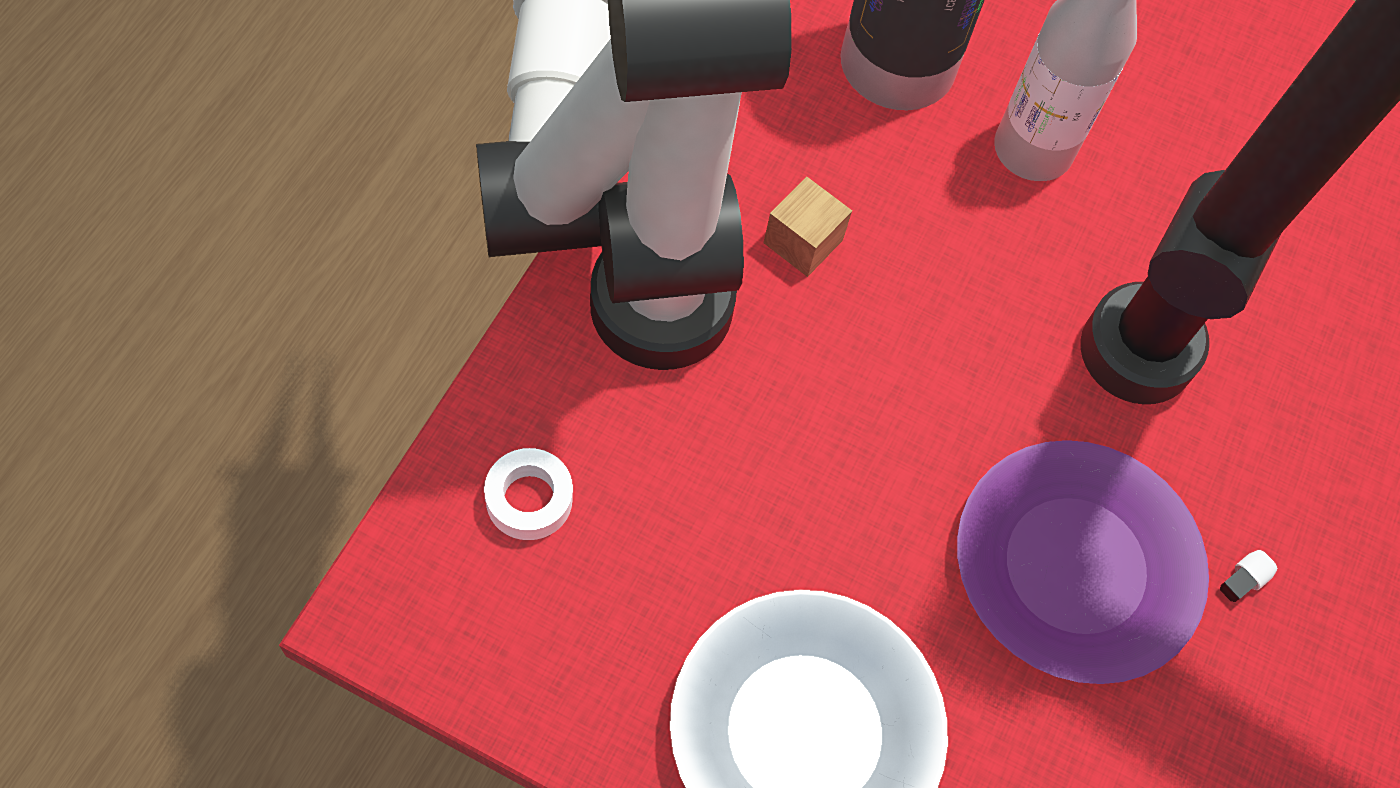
distance from camera to the plug @ (1249, 575)? Round it. Write numbers in words. one hundred centimetres
Judging from the image, how far is the block @ (807, 226) from the plate @ (1083, 562)? Round it. Write numbers in words. twenty-nine centimetres
the block @ (807, 226) or the spot at pixel (137, 561) nearer to camera the block @ (807, 226)
Measure the straight-line distance from the plug @ (1249, 575) to the spot at pixel (1162, 536). Round it. Write numbers in words. six centimetres
What's the camera's distance to the plate @ (1083, 562)? Round it. Write numbers in words. one hundred centimetres
Could you estimate how far the spot at pixel (406, 418) is from the camera? Round it. Write numbers in words. one hundred seventy-seven centimetres
What's the distance to the spot at pixel (82, 125) from the camera position? Round it. Write numbers in words. one hundred ninety centimetres
Say the depth of the spot at pixel (761, 202). Round it. Write numbers in words. one hundred ten centimetres
